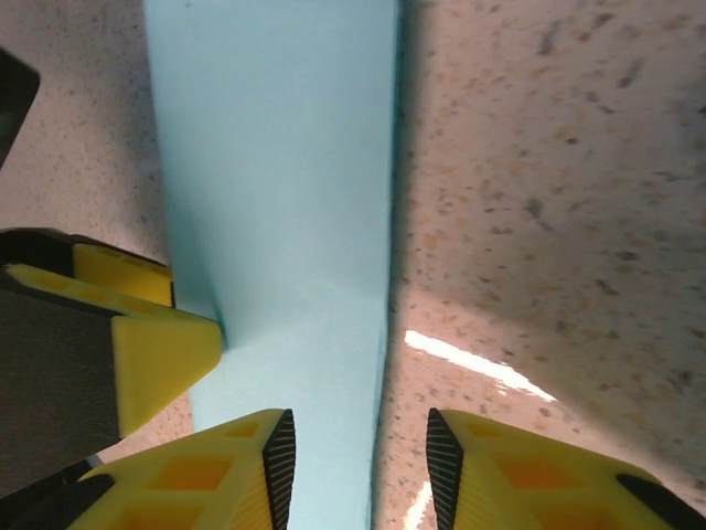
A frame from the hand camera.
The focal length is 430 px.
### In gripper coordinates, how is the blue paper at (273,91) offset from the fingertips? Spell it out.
two centimetres left; six centimetres up; six centimetres forward

